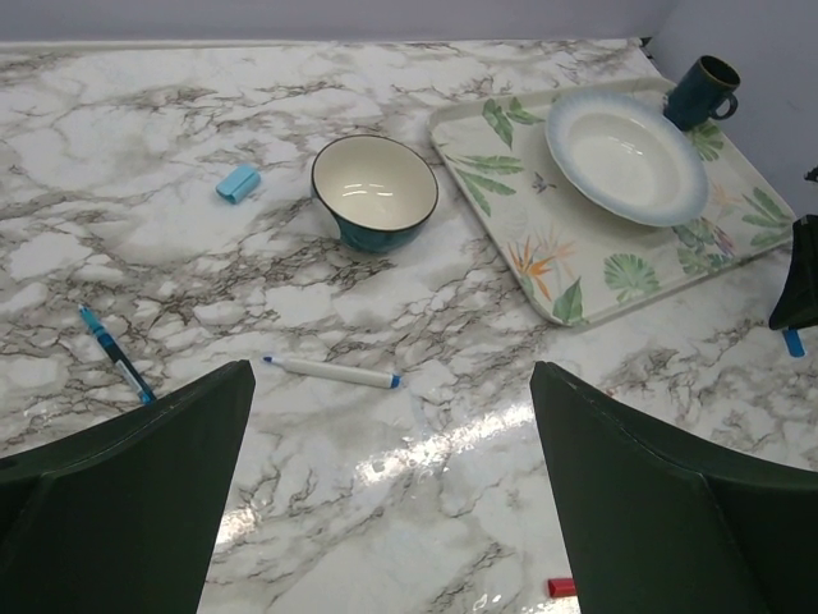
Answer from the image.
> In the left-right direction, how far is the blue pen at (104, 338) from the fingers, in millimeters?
Left by 228 mm.
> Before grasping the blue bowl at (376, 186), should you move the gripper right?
Nope.
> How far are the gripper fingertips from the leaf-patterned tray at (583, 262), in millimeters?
~439 mm.
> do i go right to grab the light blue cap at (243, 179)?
Nope.
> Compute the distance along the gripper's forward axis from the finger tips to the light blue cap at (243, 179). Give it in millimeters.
~317 mm.
